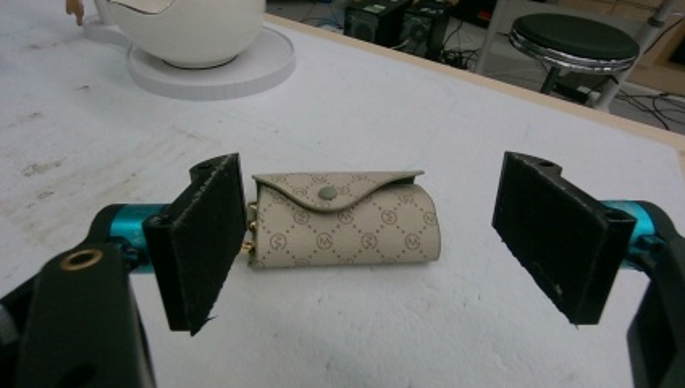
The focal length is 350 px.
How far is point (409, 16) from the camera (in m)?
1.59
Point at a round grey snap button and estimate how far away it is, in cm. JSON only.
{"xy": [327, 193], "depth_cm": 19.3}
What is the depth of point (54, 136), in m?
0.26
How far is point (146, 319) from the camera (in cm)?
16.7
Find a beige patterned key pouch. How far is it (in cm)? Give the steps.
Pixel: (331, 217)
Endpoints: (343, 173), (345, 262)
Size in the image = sqrt((345 - 343)**2 + (262 - 173)**2) = 89 px
Actual size ~ 5.3 cm
Depth = focal length * actual size / size in the image = 350 * 5.3 / 89 = 20.8 cm
